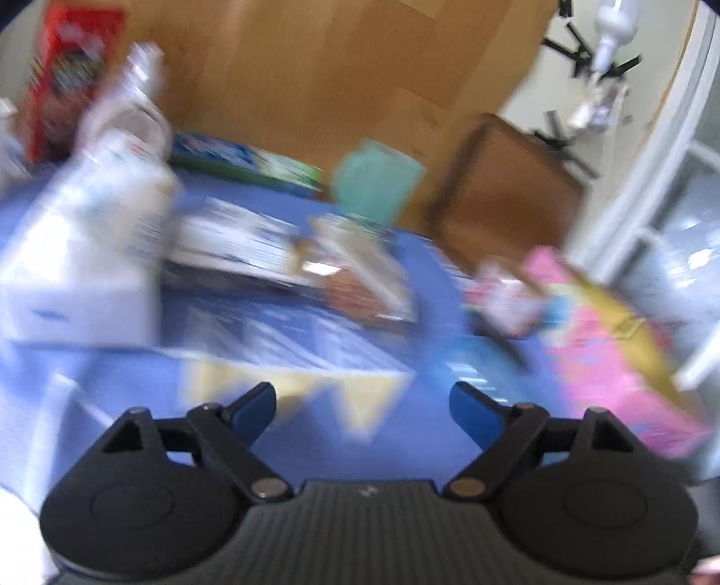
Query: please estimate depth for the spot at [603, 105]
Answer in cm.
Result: Depth: 40.5 centimeters.
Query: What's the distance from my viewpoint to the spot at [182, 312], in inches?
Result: I'd estimate 6.8 inches.
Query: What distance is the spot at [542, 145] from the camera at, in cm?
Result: Maybe 49.9 centimeters.
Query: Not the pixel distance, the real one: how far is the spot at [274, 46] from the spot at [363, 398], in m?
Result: Approximately 0.436 meters.
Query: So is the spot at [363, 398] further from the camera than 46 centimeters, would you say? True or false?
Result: false
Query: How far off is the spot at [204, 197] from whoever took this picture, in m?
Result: 0.300 meters from the camera.
